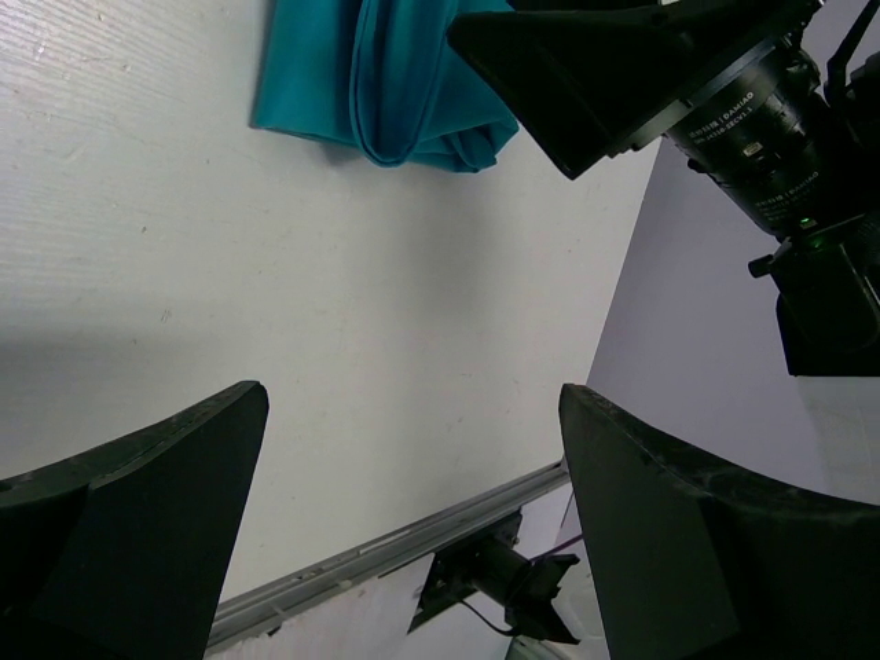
1. left or right of the jaws: the teal soft fabric t-shirt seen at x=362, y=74
left
2. What is the remaining forward travel for the fingers to reach the teal soft fabric t-shirt?
8.0 inches
